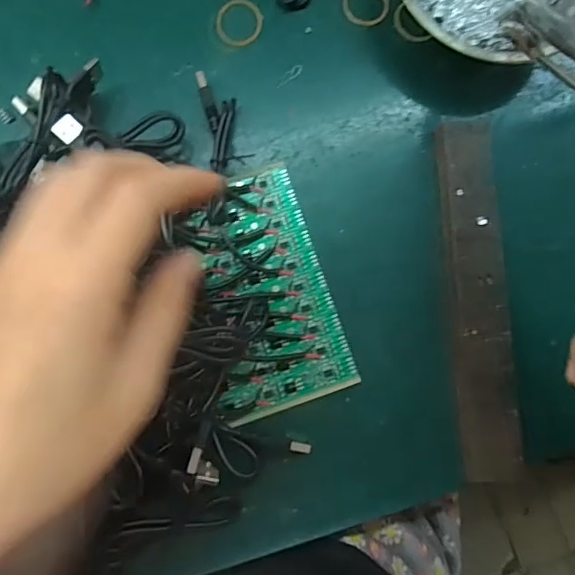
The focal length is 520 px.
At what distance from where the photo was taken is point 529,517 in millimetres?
1141

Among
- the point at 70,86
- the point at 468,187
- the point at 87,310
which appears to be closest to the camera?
the point at 87,310

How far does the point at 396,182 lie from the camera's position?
32.6cm

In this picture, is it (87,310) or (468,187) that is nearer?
(87,310)

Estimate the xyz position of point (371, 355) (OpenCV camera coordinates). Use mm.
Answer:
(50, 40, 320)

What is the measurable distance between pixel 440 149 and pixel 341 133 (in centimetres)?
6.2

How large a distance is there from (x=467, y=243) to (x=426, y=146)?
0.07 meters

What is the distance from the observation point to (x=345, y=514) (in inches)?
12.32

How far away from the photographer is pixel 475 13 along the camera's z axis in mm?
323

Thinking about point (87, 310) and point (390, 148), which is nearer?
point (87, 310)

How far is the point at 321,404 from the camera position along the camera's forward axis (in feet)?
1.05

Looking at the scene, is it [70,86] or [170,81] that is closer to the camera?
[70,86]

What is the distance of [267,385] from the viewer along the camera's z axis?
316mm

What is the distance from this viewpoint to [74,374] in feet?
0.53

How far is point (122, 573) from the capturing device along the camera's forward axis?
0.29 metres

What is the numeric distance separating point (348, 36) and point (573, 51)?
0.15m

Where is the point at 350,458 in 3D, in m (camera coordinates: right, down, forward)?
(0.036, 0.099, 0.316)

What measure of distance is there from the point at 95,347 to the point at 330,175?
0.20 m

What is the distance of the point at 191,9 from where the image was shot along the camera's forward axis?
1.063 feet

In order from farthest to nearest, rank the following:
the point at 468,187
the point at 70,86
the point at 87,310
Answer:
the point at 468,187 → the point at 70,86 → the point at 87,310

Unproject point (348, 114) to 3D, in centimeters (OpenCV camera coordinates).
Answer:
(3.9, -11.1, 32.8)

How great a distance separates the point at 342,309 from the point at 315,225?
0.176 feet
